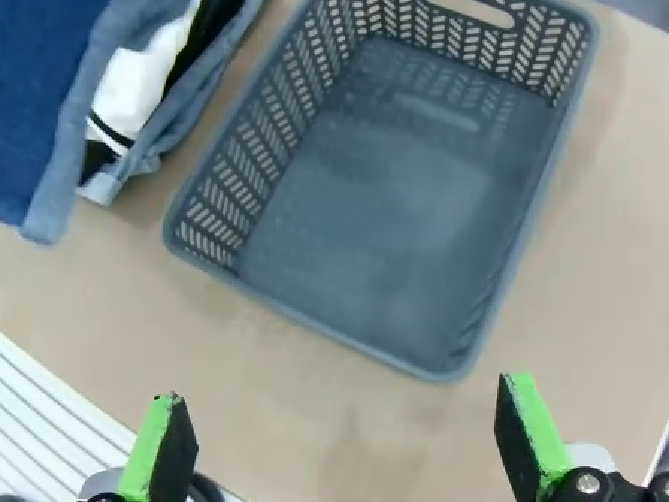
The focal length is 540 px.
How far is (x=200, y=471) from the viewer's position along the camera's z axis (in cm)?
43.2

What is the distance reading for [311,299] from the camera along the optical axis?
45.4 centimetres

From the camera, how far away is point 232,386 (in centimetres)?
44.8

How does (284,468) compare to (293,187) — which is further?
(293,187)

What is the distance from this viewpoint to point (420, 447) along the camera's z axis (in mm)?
414

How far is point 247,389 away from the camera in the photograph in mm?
446

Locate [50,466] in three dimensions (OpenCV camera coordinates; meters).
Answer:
(-0.369, 0.273, 0.592)

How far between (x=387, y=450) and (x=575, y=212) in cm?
26.2

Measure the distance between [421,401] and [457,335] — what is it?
61mm

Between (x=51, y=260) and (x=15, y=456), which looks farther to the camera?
(x=15, y=456)

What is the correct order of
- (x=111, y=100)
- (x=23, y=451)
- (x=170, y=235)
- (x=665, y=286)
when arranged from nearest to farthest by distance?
(x=170, y=235), (x=665, y=286), (x=111, y=100), (x=23, y=451)

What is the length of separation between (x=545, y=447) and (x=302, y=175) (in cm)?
40.7

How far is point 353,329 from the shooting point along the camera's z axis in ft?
1.450

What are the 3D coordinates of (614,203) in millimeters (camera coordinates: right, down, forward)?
(252, -44, 445)

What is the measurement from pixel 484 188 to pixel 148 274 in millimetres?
315

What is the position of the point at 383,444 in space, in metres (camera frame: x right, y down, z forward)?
(0.038, 0.156, 0.418)

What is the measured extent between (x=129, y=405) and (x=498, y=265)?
347 millimetres

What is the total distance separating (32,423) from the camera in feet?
2.004

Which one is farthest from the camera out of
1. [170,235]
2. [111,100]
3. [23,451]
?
[23,451]

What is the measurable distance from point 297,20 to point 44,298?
36.3 centimetres

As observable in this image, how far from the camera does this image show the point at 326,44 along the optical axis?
1.487ft

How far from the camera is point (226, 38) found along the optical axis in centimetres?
51.6

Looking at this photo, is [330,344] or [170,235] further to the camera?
[330,344]
